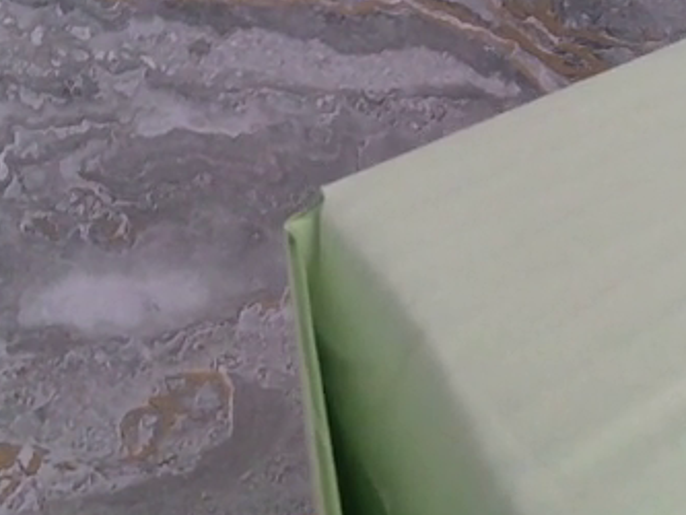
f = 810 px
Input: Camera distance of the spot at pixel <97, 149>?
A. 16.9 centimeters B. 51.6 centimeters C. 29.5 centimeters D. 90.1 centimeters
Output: A
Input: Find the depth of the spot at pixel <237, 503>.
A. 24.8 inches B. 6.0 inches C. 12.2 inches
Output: B
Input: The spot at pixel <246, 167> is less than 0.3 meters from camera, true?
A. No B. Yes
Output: B
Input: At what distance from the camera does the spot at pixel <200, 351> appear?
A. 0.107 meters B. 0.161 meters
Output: B
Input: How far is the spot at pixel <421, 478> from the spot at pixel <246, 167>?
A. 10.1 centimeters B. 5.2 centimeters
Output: A
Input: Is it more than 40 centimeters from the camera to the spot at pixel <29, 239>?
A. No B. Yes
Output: A
